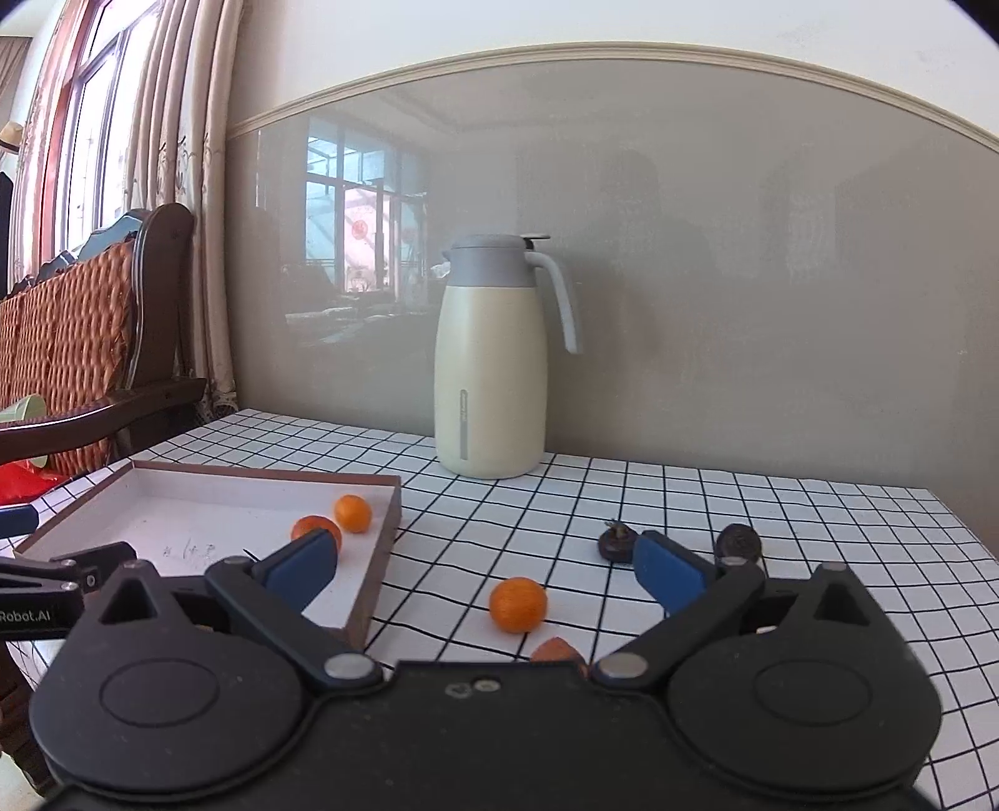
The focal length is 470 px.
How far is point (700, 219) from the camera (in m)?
0.498
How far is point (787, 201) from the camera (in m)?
0.449
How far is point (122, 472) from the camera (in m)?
0.406
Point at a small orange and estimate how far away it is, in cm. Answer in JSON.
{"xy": [518, 604], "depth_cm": 28.7}
